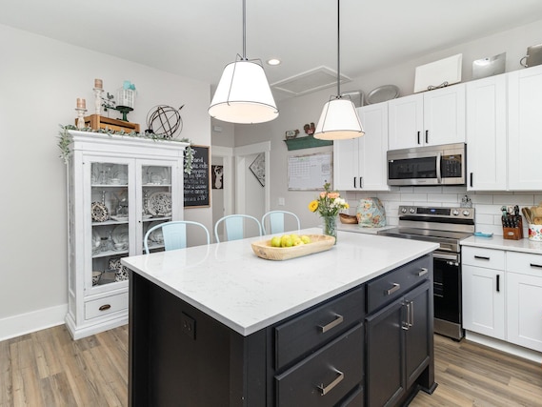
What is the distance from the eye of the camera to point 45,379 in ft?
6.53

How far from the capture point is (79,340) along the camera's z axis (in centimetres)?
253

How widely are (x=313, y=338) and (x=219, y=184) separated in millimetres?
4862

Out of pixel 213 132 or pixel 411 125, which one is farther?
pixel 213 132

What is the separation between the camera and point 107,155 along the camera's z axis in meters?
2.71

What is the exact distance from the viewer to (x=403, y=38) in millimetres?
2923

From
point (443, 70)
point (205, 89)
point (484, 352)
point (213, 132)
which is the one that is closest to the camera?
point (484, 352)

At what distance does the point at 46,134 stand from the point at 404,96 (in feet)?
12.1

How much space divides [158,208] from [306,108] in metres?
2.55

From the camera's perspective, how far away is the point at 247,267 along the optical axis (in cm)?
153

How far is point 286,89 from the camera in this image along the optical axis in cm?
410

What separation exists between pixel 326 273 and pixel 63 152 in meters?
2.59

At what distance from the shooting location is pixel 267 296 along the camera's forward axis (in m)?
1.10

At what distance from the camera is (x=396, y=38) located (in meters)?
2.92

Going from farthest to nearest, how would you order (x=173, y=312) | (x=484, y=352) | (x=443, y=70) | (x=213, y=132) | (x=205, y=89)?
(x=213, y=132) > (x=205, y=89) > (x=443, y=70) > (x=484, y=352) > (x=173, y=312)

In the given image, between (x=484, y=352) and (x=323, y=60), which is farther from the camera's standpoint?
(x=323, y=60)

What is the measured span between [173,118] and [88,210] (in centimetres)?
160

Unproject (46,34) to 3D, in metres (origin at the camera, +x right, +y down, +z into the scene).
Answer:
(-2.11, -1.58, 2.70)

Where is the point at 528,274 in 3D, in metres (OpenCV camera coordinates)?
(1.92, 0.53, 2.32)

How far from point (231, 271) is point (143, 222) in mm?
1984

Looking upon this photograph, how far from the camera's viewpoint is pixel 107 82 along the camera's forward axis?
3.13 metres

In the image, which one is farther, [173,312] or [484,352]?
[484,352]

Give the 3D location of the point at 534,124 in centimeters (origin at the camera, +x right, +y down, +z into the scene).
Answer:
(208, -62, 245)
